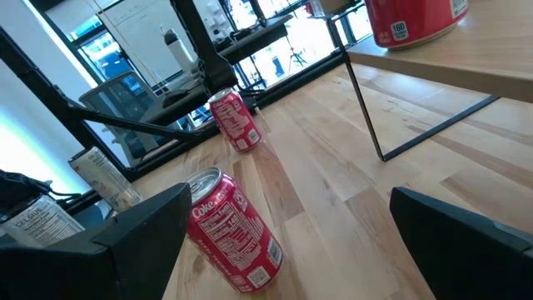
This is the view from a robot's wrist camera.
With zero at the image's left edge, would a horizontal ruler reading at the red Coca-Cola can at 231,116 exceed one at the silver can at 42,225?
yes

If crop_x is updated from the silver can at 42,225's center x to the red Coca-Cola can at 231,116's center x, does the crop move toward the right or left?
right

Compared with the red Coca-Cola can at 231,116, does the silver can at 42,225 need the focus ring turned more toward infinity?
no

When handing tools across in bottom-to-top image order, which of the red Coca-Cola can at 231,116 or the silver can at 42,225 passes over last?
the red Coca-Cola can

